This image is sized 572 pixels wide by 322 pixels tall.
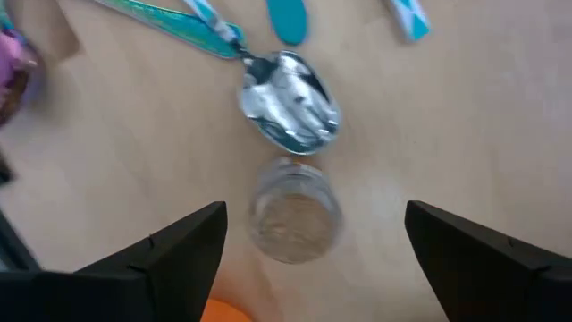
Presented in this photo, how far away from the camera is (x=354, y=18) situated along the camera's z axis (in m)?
0.148

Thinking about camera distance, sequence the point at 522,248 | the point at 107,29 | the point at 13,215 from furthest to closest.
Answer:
the point at 13,215 > the point at 107,29 > the point at 522,248

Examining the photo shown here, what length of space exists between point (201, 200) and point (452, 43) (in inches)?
6.43

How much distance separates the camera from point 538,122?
0.536 feet

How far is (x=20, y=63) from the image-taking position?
0.453ft

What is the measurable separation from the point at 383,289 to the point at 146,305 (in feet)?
0.538

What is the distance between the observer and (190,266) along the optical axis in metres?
0.077

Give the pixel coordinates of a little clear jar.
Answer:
[293, 215]

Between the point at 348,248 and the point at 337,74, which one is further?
the point at 348,248

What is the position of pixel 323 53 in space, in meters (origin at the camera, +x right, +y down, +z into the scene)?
(0.019, -0.057, 0.151)

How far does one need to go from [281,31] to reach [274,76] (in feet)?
0.090

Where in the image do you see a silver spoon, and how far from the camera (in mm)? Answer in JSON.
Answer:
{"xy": [290, 113], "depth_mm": 136}

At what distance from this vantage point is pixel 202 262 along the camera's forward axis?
8.4 cm

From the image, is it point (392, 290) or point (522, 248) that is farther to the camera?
point (392, 290)

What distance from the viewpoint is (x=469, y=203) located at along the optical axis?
173 millimetres

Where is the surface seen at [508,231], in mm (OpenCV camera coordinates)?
(137, 43, 177)

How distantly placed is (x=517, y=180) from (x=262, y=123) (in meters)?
0.155

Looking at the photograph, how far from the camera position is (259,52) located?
150mm

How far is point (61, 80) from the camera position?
0.492ft
